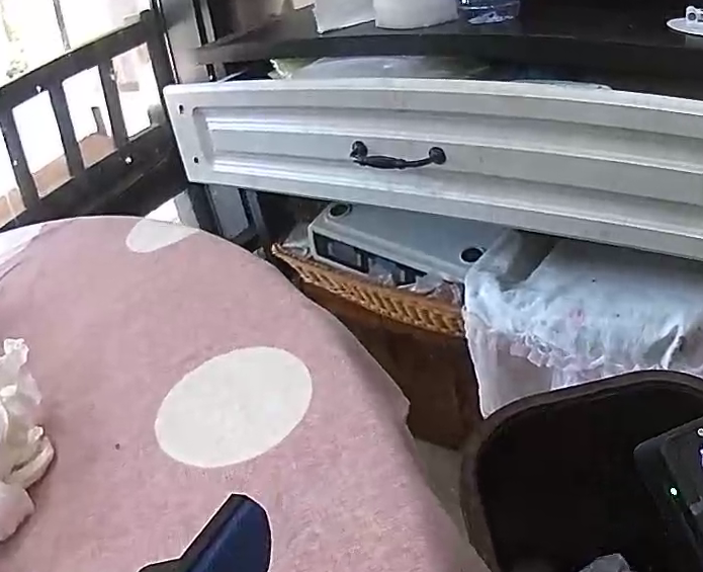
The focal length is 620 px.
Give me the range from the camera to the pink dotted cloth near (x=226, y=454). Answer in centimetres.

about 23.1 cm

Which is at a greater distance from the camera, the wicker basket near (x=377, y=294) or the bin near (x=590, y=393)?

the wicker basket

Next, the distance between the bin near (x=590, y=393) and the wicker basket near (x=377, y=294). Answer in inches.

about 19.2 in

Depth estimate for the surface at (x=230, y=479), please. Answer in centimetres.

about 22.1 cm

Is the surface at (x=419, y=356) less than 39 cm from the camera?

no

